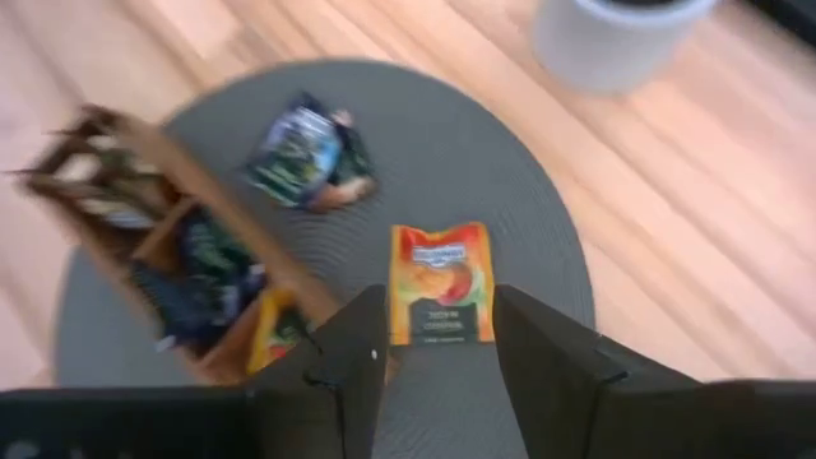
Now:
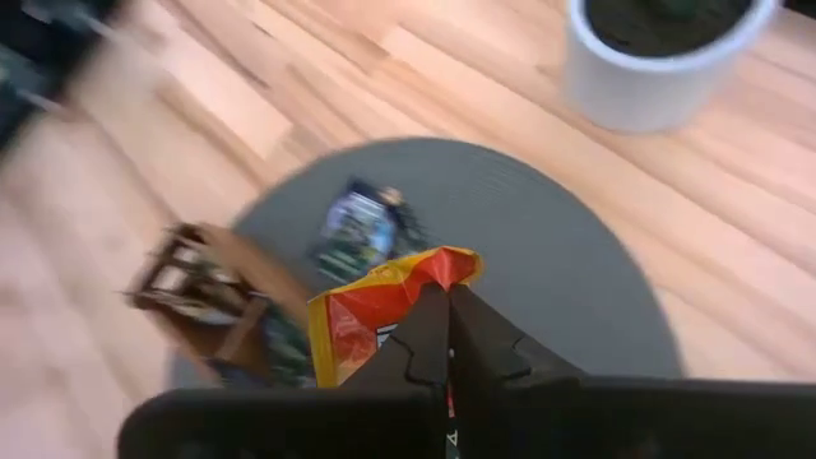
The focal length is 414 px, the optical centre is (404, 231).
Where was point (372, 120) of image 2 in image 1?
[332, 36]
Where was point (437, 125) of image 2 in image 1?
[400, 53]
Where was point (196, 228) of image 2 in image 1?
[116, 116]
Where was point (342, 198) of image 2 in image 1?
[288, 111]
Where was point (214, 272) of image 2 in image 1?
[134, 161]
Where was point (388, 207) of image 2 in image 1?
[337, 126]
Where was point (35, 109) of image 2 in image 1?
out of view
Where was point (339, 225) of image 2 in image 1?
[282, 139]
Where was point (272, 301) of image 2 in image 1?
[200, 202]
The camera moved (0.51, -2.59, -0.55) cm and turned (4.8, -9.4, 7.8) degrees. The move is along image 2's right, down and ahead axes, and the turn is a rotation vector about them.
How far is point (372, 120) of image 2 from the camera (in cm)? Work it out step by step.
Match in image 1: (332, 36)
Lens distortion: small
With the camera's turn undone = (332, 36) rotated by (-4.8, 9.4, -7.8) degrees = (380, 86)
Disparity in y = 86 - 120 = -34 px
Pixels from centre = 86 - 231 = -145 px
Depth = (focal length · move down - pixels from centre · move ahead) / disparity = (414 · (-2.59) - (-145) · (-0.55)) / (-34) = (-1072.26 - 79.75) / (-34) = -1152.01 / (-34) = 33.9 cm
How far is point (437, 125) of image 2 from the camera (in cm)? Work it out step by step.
Match in image 1: (400, 53)
Lens distortion: small
With the camera's turn undone = (400, 53) rotated by (-4.8, 9.4, -7.8) degrees = (446, 89)
Disparity in y = 89 - 125 = -36 px
Pixels from centre = 89 - 231 = -142 px
Depth = (focal length · move down - pixels from centre · move ahead) / disparity = (414 · (-2.59) - (-142) · (-0.55)) / (-36) = (-1072.26 - 78.1) / (-36) = -1150.36 / (-36) = 32.0 cm
